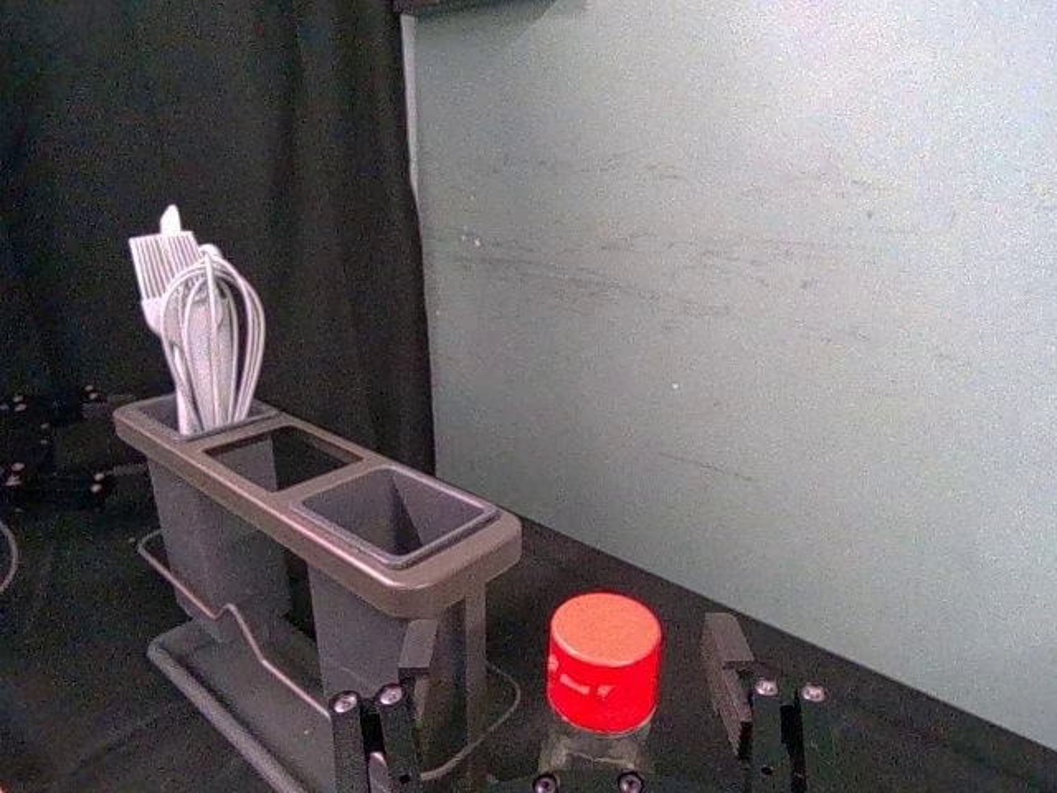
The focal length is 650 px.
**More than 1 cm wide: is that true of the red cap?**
yes

